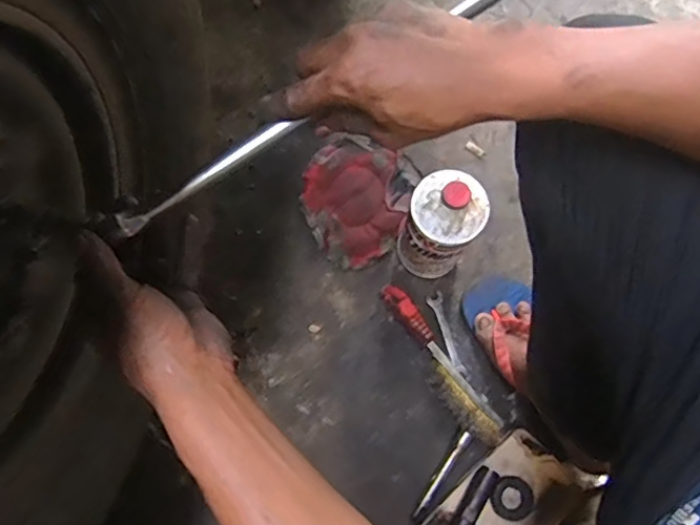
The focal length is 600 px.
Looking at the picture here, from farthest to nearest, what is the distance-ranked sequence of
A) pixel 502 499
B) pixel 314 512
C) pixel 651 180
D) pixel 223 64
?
pixel 223 64 → pixel 502 499 → pixel 651 180 → pixel 314 512

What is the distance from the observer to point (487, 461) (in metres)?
0.771

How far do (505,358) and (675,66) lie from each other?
473mm

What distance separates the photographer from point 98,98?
0.486 m

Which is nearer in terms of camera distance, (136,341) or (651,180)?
(136,341)

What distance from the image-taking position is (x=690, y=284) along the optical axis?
0.413m

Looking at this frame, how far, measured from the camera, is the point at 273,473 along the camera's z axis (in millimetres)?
343

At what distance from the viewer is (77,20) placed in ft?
1.403

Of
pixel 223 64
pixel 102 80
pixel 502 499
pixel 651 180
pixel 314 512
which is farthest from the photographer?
pixel 223 64

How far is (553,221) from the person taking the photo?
1.461 ft

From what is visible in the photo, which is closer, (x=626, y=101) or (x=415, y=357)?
(x=626, y=101)

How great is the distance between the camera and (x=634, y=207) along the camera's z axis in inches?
16.28

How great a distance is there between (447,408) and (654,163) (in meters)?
0.438

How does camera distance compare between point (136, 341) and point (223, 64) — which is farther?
point (223, 64)

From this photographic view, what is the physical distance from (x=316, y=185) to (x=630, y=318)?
0.494 metres

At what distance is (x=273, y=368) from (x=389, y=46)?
515mm

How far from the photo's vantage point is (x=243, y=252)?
0.836 meters

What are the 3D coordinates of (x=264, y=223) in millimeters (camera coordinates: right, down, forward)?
(-121, -56, 853)

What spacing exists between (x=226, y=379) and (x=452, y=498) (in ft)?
1.568

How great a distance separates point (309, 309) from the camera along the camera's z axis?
0.810 m

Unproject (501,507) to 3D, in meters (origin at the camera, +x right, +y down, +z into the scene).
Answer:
(0.186, 0.301, 0.741)

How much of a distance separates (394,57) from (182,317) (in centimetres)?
20.4

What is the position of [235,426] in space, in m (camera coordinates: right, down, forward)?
(-0.066, 0.096, 0.351)
